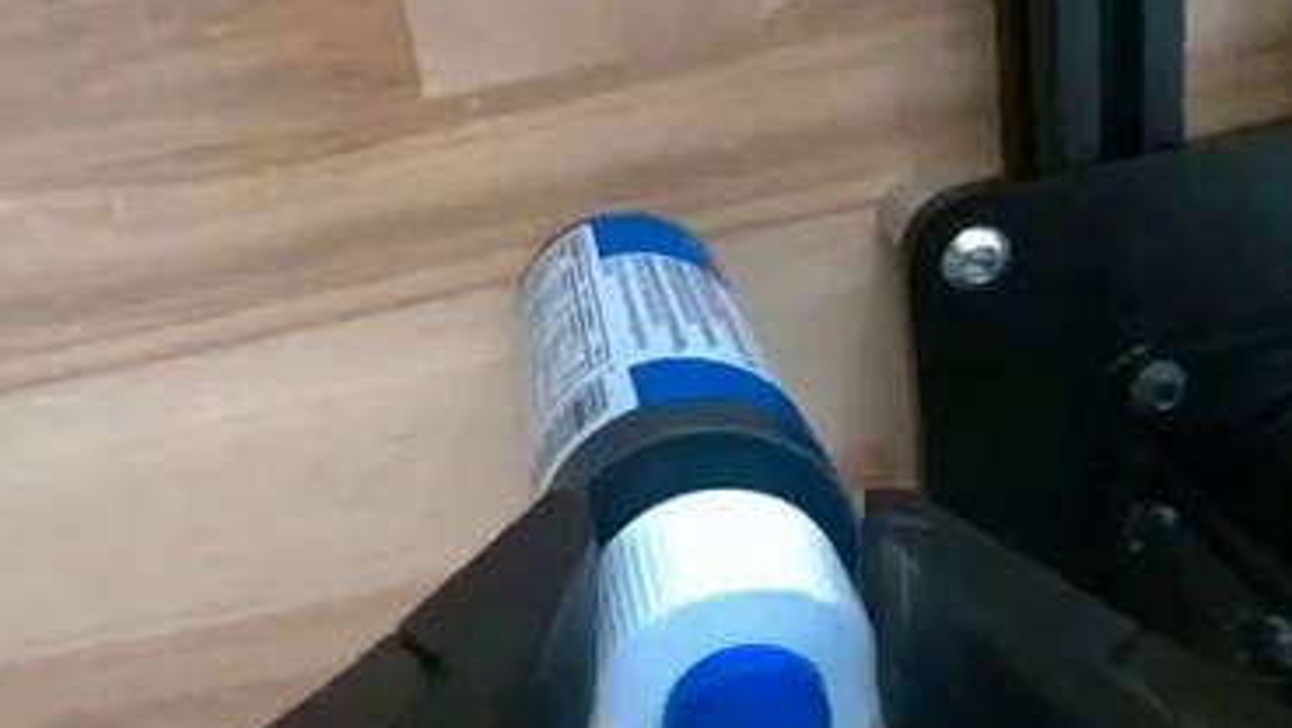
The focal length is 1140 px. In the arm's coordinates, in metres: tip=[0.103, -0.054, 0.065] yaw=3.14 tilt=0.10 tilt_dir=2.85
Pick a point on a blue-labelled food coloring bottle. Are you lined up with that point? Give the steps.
Blue-labelled food coloring bottle: pixel (667, 463)
Where the gripper would land: (729, 532)
Gap right in the image ≈ -0.006 m
Gap up in the image ≈ 0.006 m
Image right, in the arm's axes = (cos(yaw), sin(yaw)) = (cos(3.14), sin(3.14)) = (-1.000, 0.002)
Image up, in the arm's axes = (-sin(yaw), cos(yaw)) = (-0.002, -1.000)
Move = gap right × image right + gap up × image up = -0.006 × (-1.000, 0.002) + 0.006 × (-0.002, -1.000) = (0.006, -0.006) m
Target = tip + move = (0.103, -0.054) + (0.006, -0.006) = (0.109, -0.060) m
Length of the move = √(0.006² + (-0.006)²) = 0.008 m
Lined up (within 0.02 m)? 0.008 < 0.02, so yes
